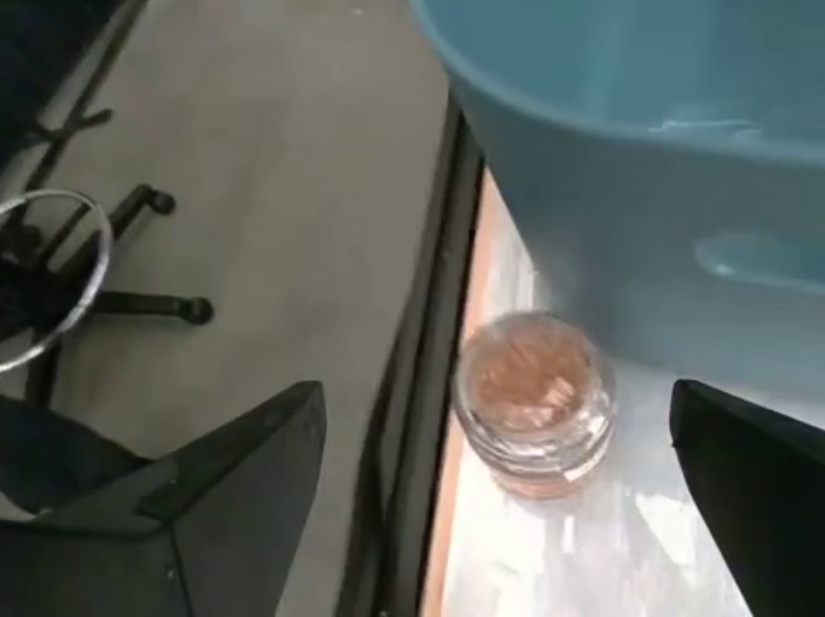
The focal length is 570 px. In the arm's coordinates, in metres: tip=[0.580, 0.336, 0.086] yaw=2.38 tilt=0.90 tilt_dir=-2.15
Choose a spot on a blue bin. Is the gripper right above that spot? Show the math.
Blue bin: at (787, 151)
Spot straight below the gripper: (521, 449)
Gap right in the image ≈ 0.046 m
Gap up in the image ≈ 0.018 m
Image right, in the arm's axes = (cos(yaw), sin(yaw)) = (cos(2.38), sin(2.38)) = (-0.724, 0.690)
Image up, in the arm's axes = (-sin(yaw), cos(yaw)) = (-0.690, -0.724)
Move = gap right * image right + gap up * image up = 0.046 * (-0.724, 0.690) + 0.018 * (-0.690, -0.724) = (-0.046, 0.019) m
Goal = tip + move = (0.580, 0.336) + (-0.046, 0.019) = (0.534, 0.355) m
Distance to move = sqrt((-0.046)^2 + 0.019^2) = 0.050 m
Lined up (within 0.02 m)? 0.050 >= 0.02, so no
